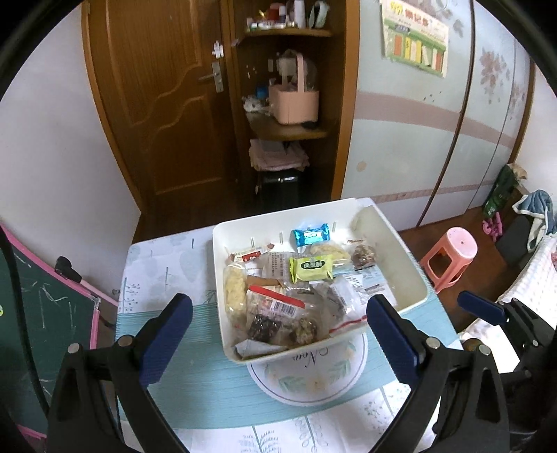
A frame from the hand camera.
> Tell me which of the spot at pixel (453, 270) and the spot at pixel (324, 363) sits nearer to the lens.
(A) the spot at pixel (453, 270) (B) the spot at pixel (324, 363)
B
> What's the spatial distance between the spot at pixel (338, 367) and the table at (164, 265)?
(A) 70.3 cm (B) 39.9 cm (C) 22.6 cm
B
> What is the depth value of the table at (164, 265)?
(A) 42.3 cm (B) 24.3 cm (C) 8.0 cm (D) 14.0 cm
A
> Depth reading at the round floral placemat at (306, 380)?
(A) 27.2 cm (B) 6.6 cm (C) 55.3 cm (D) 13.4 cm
A
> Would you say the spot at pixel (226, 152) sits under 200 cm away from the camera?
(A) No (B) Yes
B
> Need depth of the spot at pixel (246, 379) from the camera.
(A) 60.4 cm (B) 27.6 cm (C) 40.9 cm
B
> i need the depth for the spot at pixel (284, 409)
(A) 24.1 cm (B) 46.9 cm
A
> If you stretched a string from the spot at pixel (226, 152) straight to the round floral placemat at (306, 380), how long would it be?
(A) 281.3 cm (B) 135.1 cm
B
